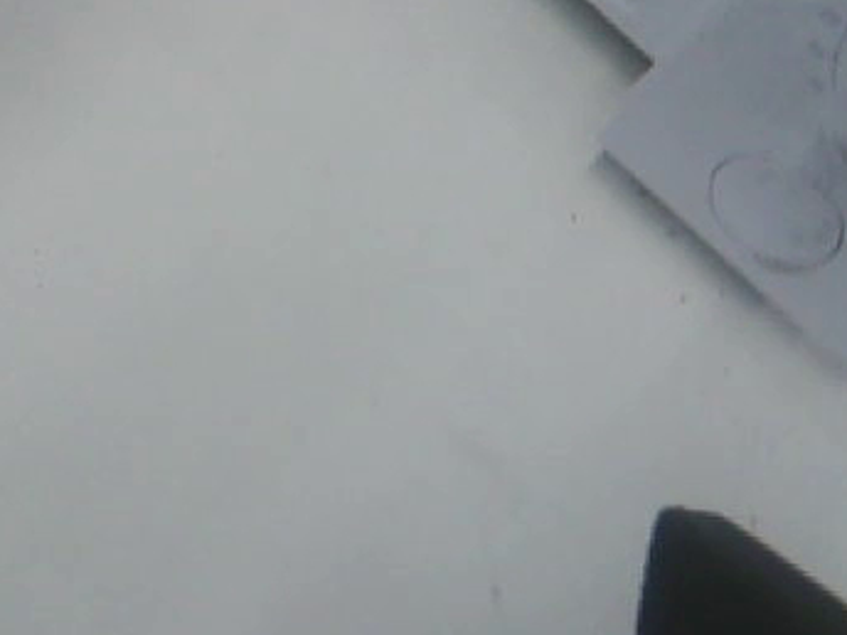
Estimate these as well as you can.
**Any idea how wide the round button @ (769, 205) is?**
3.5 centimeters

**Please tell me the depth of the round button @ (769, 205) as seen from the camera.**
31.8 centimeters

